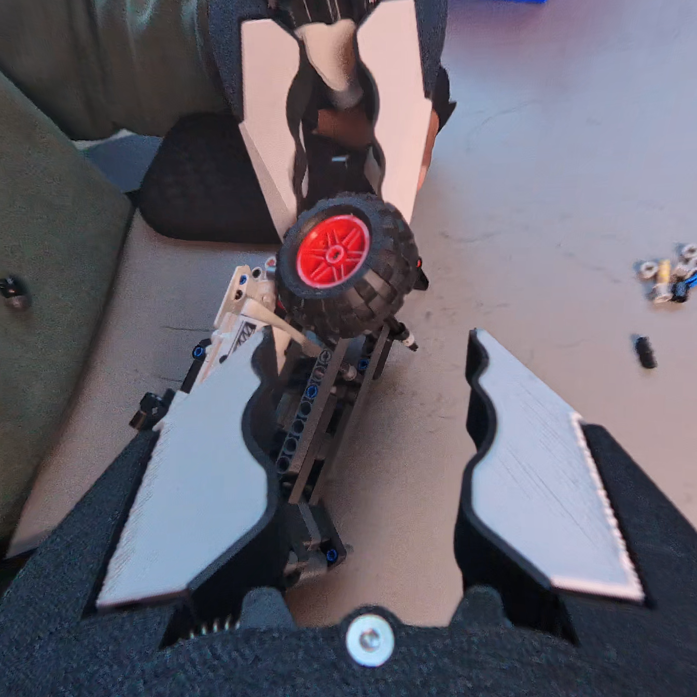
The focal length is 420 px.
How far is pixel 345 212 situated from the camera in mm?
154

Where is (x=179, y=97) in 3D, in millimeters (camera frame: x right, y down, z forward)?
(-131, -196, 353)

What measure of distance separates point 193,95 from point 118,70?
0.06m

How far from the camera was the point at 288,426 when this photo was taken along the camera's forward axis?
0.18 meters

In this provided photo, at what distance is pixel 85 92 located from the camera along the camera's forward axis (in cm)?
36.6

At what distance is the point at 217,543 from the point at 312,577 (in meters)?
0.12

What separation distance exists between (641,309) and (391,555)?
0.18 meters

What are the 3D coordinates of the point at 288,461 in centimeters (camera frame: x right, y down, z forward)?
(-2.3, 4.7, 16.8)

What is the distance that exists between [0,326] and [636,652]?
345 millimetres

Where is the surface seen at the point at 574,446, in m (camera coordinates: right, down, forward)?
(0.047, 0.021, 0.082)

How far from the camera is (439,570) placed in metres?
0.19

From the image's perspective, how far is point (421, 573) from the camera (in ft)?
0.63

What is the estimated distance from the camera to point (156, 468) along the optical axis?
0.269ft

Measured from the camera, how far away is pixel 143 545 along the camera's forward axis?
0.221 feet

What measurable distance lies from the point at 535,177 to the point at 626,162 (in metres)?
0.05

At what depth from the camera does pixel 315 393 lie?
17.2 centimetres

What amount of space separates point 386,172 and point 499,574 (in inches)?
6.01

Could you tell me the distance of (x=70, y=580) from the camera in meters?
0.06
